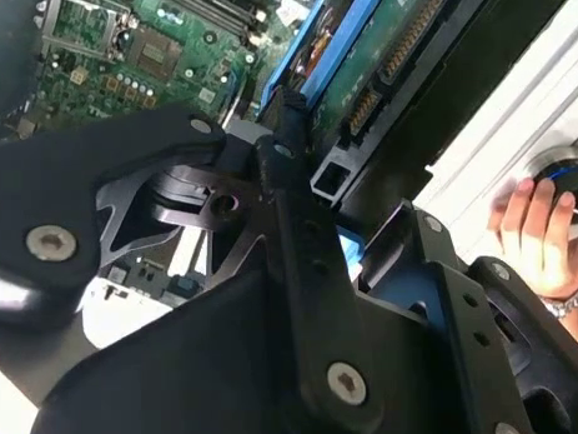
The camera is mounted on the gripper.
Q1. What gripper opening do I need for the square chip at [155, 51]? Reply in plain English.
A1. Roughly 4.1 centimeters.

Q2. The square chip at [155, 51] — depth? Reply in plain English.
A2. Somewhere near 43.9 centimeters.

